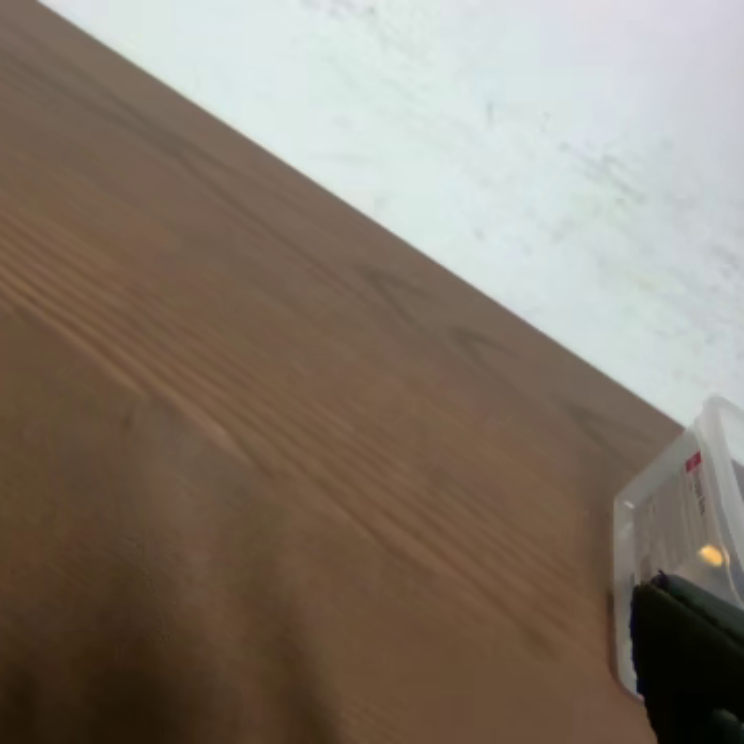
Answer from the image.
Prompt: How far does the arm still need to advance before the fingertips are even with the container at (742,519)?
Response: 7.3 inches

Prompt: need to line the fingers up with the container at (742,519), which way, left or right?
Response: right

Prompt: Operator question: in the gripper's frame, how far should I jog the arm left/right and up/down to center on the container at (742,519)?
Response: right 8.1 inches, down 5.1 inches

